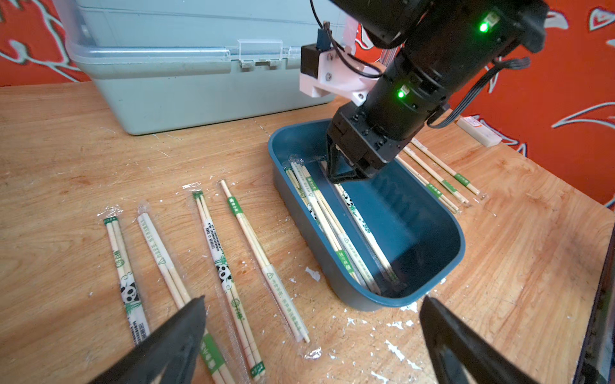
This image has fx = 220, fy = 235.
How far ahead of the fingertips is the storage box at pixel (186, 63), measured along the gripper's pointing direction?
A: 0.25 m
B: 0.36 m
A
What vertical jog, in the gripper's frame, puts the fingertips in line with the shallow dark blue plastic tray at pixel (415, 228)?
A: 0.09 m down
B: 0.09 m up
A
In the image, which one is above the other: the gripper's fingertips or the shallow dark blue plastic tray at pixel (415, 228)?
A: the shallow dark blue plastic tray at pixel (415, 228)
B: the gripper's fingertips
A
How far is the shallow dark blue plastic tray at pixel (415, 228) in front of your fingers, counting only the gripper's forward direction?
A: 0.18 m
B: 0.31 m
A
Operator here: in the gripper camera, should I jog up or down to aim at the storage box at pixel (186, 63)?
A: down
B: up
B
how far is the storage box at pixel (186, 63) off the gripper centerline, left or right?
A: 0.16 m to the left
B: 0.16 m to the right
A
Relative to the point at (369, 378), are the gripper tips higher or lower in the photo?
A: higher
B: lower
A
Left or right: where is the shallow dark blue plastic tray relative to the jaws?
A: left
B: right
B
